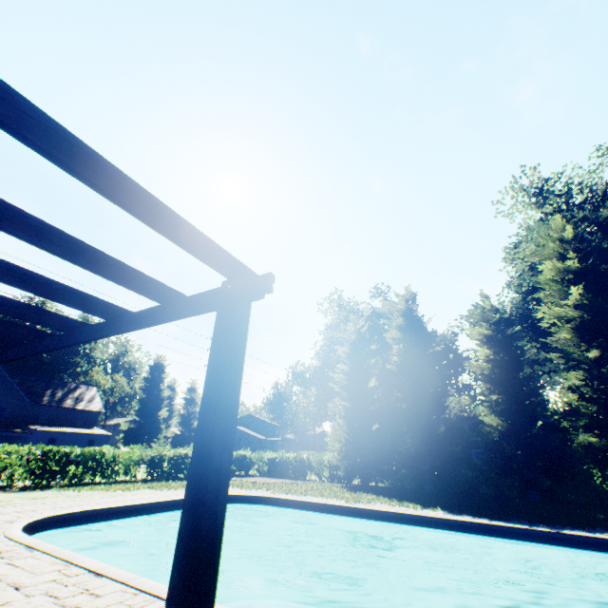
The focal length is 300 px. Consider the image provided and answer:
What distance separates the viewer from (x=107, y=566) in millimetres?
5336

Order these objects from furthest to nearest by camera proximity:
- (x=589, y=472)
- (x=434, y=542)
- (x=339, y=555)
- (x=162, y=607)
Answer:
1. (x=589, y=472)
2. (x=339, y=555)
3. (x=434, y=542)
4. (x=162, y=607)

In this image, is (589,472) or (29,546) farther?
(589,472)

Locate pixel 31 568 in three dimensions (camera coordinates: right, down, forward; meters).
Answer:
(-4.70, 4.57, 5.25)

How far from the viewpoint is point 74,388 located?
51.3 meters

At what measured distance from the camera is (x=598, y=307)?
16844 mm

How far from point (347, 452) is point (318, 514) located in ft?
25.1

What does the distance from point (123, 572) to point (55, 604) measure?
1165 mm

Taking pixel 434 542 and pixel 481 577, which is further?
pixel 434 542

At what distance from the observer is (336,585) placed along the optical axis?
11.8 metres

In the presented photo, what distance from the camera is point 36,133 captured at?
1217 millimetres

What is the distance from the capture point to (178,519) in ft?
41.4

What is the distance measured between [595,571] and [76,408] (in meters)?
59.2

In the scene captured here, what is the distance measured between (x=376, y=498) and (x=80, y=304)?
16573mm

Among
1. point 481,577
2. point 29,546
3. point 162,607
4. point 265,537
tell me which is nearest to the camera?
point 162,607

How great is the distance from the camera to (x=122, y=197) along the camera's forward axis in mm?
1487

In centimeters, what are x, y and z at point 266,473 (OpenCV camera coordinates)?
(-333, 1503, 2695)

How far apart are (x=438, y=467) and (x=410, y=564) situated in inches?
363

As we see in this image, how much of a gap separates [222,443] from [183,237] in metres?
1.19

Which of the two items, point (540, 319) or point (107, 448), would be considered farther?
point (540, 319)

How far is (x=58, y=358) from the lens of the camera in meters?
54.9

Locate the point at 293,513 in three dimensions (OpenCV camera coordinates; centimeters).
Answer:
(-49, 945, 1372)

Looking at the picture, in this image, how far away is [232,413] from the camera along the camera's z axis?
1776mm
